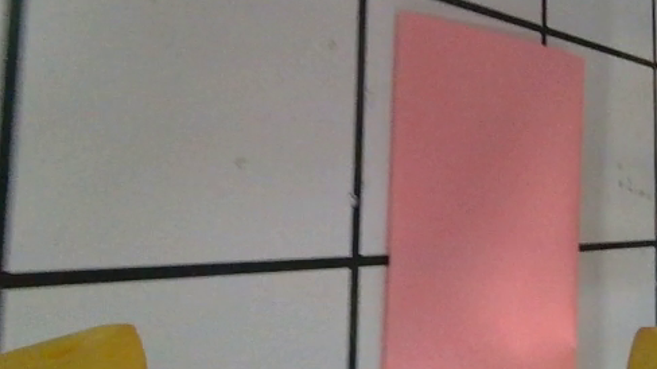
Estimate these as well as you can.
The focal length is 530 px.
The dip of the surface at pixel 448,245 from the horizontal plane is 0°.
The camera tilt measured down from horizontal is 60°.
